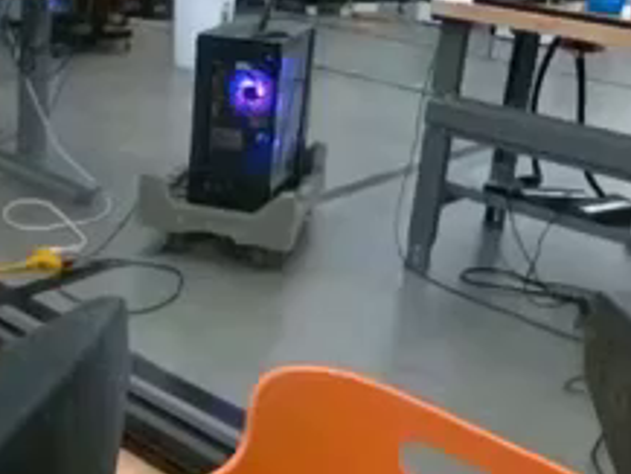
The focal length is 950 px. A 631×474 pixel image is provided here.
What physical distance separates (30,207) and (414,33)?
3066 millimetres

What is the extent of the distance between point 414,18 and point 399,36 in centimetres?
13.7

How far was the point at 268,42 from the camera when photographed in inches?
115.42

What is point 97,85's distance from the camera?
4979 millimetres

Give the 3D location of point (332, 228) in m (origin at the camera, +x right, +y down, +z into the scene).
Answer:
(0.058, -0.036, 3.449)

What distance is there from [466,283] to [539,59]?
779mm

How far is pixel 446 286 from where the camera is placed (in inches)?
121.37

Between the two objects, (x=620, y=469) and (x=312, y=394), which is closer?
(x=620, y=469)

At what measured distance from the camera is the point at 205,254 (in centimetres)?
309.4

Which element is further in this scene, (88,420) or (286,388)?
(286,388)

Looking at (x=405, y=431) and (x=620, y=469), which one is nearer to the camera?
(x=620, y=469)

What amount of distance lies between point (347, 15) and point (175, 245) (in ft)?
9.777

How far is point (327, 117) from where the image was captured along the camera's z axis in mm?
4933

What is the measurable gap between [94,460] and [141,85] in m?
5.157

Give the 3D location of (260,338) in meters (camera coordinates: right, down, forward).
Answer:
(-0.157, 0.276, 2.617)

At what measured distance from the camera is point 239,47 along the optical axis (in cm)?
294.8

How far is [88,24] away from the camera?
18.381 ft

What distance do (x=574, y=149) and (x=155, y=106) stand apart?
8.604 ft

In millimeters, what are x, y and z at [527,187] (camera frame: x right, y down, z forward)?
(713, -172, 3227)

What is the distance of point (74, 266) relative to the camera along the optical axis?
2.957m

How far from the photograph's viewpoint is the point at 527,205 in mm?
3059
